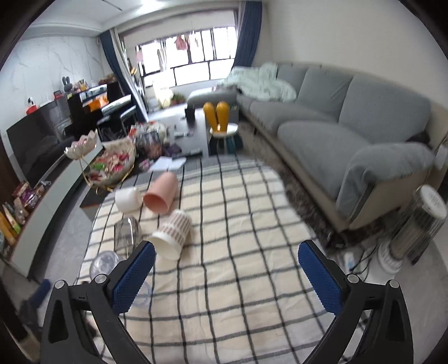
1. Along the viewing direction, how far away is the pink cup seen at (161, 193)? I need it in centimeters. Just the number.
39.9
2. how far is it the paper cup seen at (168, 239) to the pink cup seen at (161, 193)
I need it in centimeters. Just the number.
14.1
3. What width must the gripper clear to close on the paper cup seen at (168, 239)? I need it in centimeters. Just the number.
5.9
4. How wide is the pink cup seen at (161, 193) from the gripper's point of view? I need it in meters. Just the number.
0.070
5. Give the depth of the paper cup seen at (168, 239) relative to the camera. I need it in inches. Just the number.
11.8
